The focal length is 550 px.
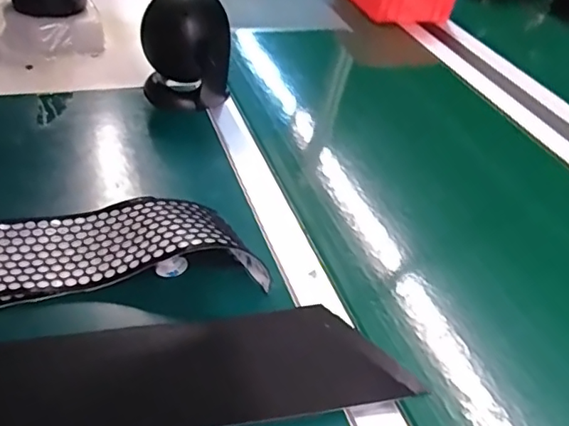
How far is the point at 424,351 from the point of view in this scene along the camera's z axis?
48.1 centimetres

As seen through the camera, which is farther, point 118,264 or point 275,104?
point 275,104

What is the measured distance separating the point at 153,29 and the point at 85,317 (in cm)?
41.8

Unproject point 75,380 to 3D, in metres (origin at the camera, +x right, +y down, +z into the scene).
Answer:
(-0.172, 0.137, 0.420)

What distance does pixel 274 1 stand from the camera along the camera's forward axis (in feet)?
3.990

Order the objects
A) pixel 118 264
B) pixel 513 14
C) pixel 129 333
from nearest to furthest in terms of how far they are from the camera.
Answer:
1. pixel 129 333
2. pixel 118 264
3. pixel 513 14

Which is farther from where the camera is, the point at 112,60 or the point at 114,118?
the point at 112,60

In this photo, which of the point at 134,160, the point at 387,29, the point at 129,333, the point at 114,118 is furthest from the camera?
the point at 387,29

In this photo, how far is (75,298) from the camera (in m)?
0.451

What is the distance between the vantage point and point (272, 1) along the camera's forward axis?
1212mm

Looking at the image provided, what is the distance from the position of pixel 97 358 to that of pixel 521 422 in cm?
34.0

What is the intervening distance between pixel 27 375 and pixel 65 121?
375mm

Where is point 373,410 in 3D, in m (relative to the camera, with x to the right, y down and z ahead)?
(0.068, 0.153, 0.421)

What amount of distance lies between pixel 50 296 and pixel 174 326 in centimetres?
11.3

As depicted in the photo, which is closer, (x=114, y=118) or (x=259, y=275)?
(x=259, y=275)

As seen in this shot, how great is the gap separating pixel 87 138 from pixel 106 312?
292 mm

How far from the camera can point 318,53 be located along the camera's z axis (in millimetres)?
1095

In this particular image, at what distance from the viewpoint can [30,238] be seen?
488mm

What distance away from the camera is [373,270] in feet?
1.817

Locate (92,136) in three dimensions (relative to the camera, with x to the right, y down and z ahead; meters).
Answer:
(-0.236, -0.094, 0.659)

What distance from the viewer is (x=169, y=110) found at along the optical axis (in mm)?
730

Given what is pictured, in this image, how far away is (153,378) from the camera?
0.443 m

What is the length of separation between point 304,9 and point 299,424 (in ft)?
3.451
